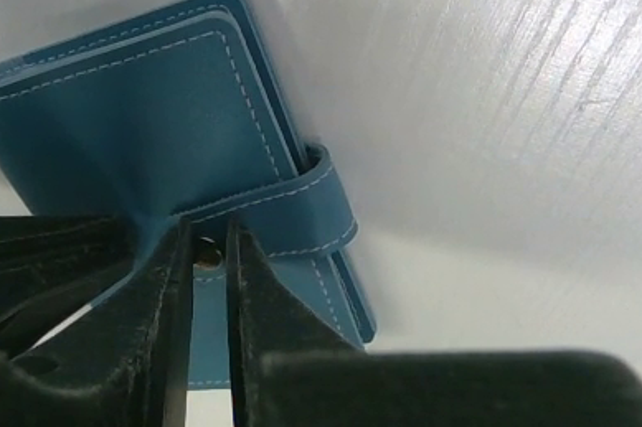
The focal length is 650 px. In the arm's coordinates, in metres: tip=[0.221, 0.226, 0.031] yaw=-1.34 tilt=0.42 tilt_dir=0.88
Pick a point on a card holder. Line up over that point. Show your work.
Card holder: at (151, 119)
Spot straight below the gripper: (216, 227)
Gap right in the image ≈ -0.014 m
Gap up in the image ≈ 0.026 m
Image right, in the arm's axes = (cos(yaw), sin(yaw)) = (cos(-1.34), sin(-1.34)) = (0.229, -0.973)
Image up, in the arm's axes = (-sin(yaw), cos(yaw)) = (0.973, 0.229)
Move = gap right · image right + gap up · image up = -0.014 · (0.229, -0.973) + 0.026 · (0.973, 0.229) = (0.022, 0.020) m
Target = tip + move = (0.221, 0.226) + (0.022, 0.020) = (0.243, 0.246) m
Length of the move = √(0.022² + 0.020²) = 0.030 m
Lined up before the move (within 0.02 m)? 0.030 ≥ 0.02, so no
